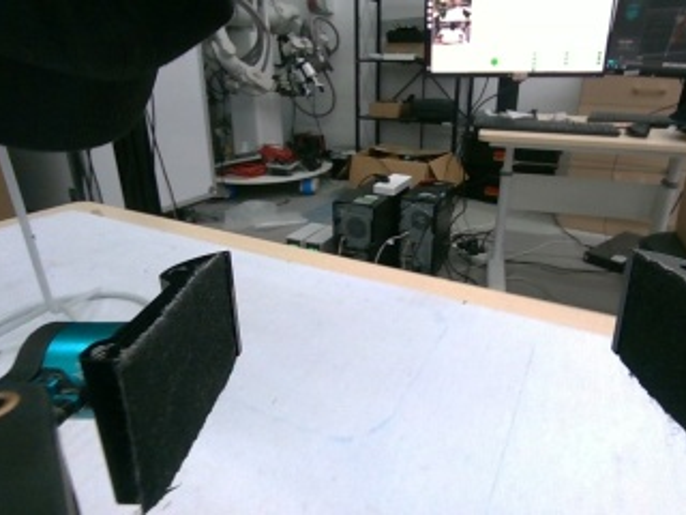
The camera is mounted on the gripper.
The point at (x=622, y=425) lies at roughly 282 mm from the camera.
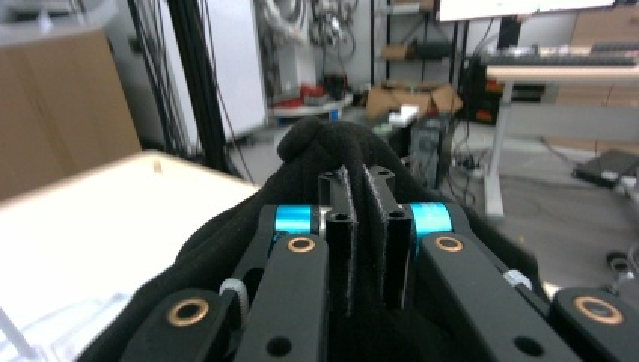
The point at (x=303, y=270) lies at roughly 62 mm from the camera.
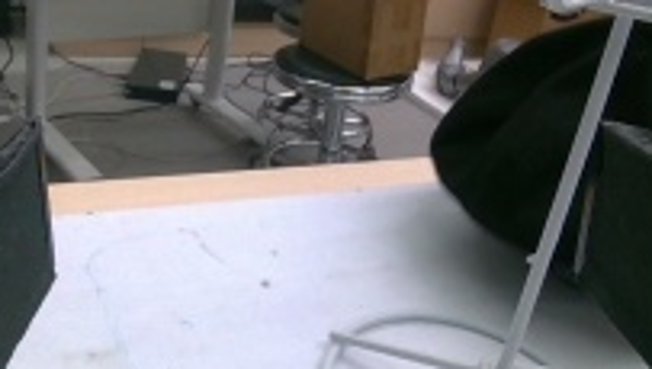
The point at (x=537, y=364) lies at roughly 380 mm from the camera.
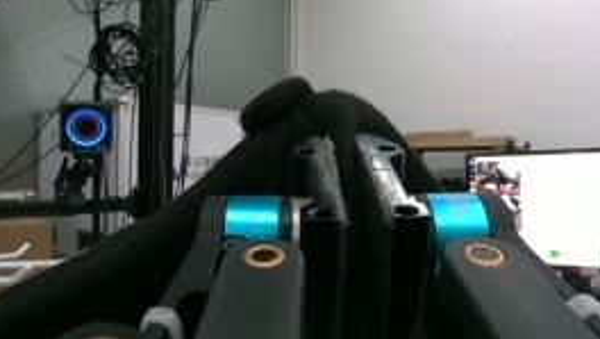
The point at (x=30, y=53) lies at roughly 2565 mm from the camera.
